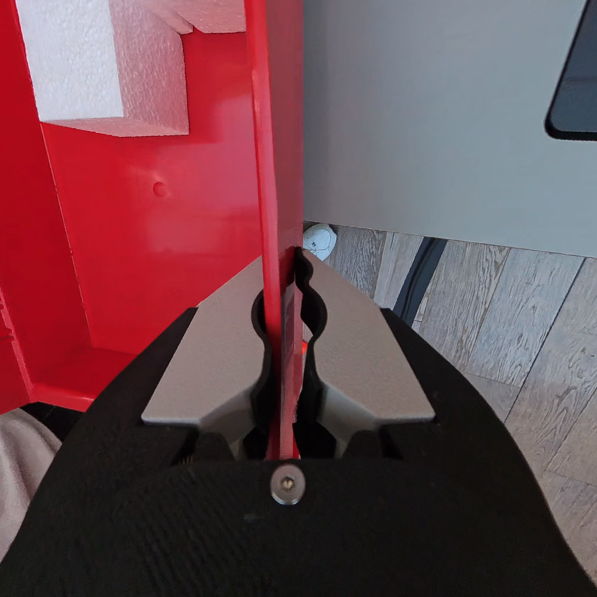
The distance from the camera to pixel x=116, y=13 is 11.4cm.
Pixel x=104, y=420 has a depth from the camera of 6.5cm.
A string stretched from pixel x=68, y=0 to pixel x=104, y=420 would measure 16.7cm.
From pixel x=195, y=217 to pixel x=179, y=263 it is 3.6cm.
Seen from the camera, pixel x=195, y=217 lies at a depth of 18.9cm.
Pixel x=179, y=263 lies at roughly 20.4cm from the camera.
